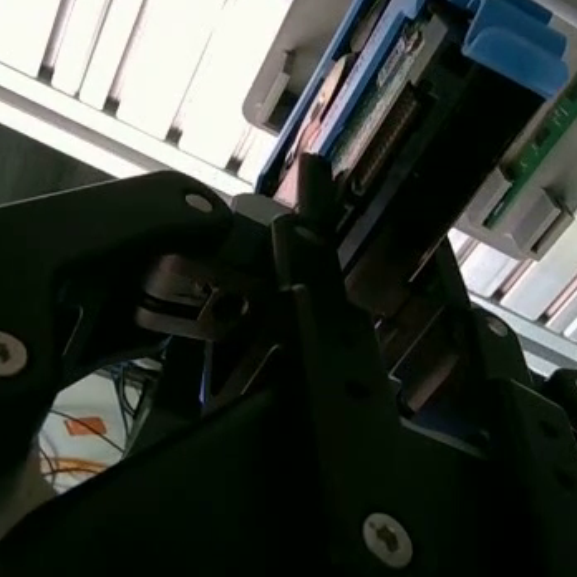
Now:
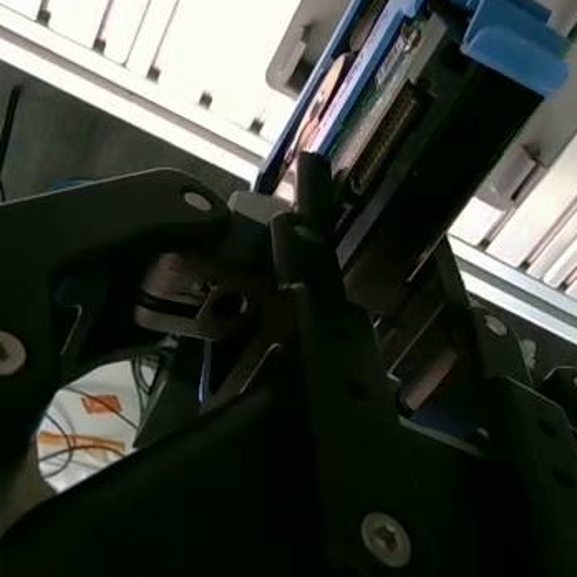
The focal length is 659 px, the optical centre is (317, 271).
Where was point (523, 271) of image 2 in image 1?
[541, 324]
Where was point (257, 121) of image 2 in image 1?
[235, 159]
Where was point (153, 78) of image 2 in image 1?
[111, 111]
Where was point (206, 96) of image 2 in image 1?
[174, 130]
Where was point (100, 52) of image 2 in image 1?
[46, 81]
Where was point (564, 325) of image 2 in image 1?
out of view
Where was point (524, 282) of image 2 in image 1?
[542, 337]
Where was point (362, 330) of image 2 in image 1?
on the gripper
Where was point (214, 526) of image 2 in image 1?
on the gripper
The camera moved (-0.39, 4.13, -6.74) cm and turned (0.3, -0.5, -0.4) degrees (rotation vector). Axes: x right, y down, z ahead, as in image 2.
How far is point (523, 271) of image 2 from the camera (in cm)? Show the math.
Same point in image 1: (541, 324)
Lens distortion: small
Without the rotation = (541, 324) rotated by (-0.3, 0.5, 0.4) degrees = (547, 329)
Parallax in y = 329 - 271 = 58 px
Pixels from centre = 329 - 271 = 58 px
Depth = (focal length * move down - pixels from centre * move ahead) / parallax = (659 * 4.13 - 58 * (-6.74)) / 58 = (2721.67 - (-390.92)) / 58 = 3112.59 / 58 = 53.7 cm
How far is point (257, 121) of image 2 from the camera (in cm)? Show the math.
Same point in image 1: (235, 159)
Lens distortion: small
Without the rotation = (235, 159) rotated by (-0.3, 0.5, 0.4) degrees = (242, 162)
Parallax in y = 162 - 121 = 41 px
Pixels from centre = 162 - 271 = -109 px
Depth = (focal length * move down - pixels from centre * move ahead) / parallax = (659 * 4.13 - (-109) * (-6.74)) / 41 = (2721.67 - 734.66) / 41 = 1987.01 / 41 = 48.5 cm
